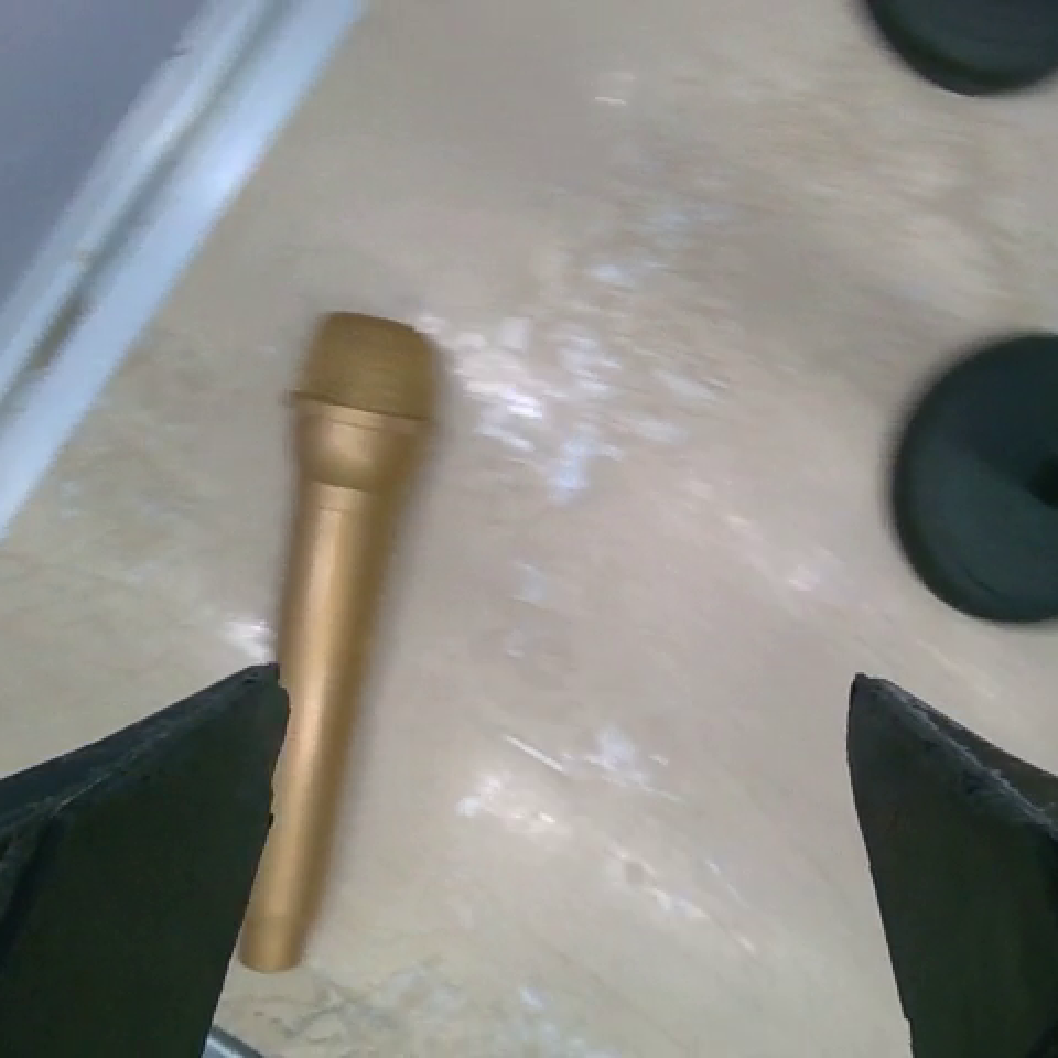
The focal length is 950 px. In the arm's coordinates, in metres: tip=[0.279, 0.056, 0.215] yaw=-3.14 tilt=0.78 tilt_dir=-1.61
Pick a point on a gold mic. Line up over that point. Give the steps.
Gold mic: at (366, 384)
Going straight down, the gripper lands at: (563, 568)
Gap right in the image: about -0.063 m
Gap up in the image: about 0.062 m
Image right, in the arm's axes = (cos(yaw), sin(yaw)) = (cos(-3.14), sin(-3.14)) = (-1.000, -0.002)
Image up, in the arm's axes = (-sin(yaw), cos(yaw)) = (0.002, -1.000)
Move = gap right * image right + gap up * image up = -0.063 * (-1.000, -0.002) + 0.062 * (0.002, -1.000) = (0.063, -0.062) m
Goal = tip + move = (0.279, 0.056) + (0.063, -0.062) = (0.342, -0.006) m
Distance to move = sqrt(0.063^2 + (-0.062)^2) = 0.088 m
Lined up before moving (within 0.02 m)? 0.088 >= 0.02, so no
